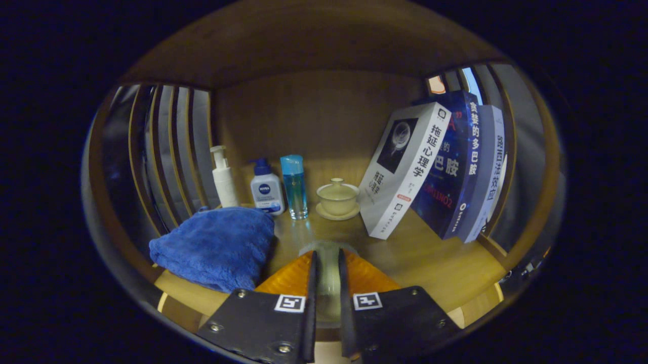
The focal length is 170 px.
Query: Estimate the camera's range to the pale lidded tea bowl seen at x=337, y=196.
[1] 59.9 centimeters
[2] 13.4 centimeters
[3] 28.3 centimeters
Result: [3] 28.3 centimeters
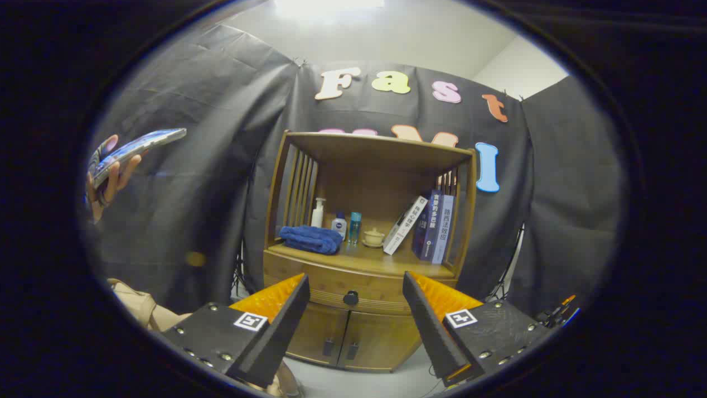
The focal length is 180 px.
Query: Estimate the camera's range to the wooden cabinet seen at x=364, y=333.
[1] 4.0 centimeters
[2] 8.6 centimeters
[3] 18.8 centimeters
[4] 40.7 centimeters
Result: [4] 40.7 centimeters
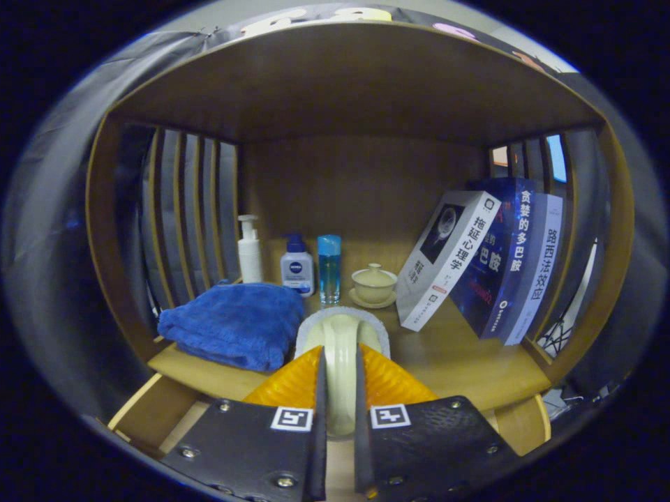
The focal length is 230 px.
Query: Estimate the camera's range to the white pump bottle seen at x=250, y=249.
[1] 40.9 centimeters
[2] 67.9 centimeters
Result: [1] 40.9 centimeters
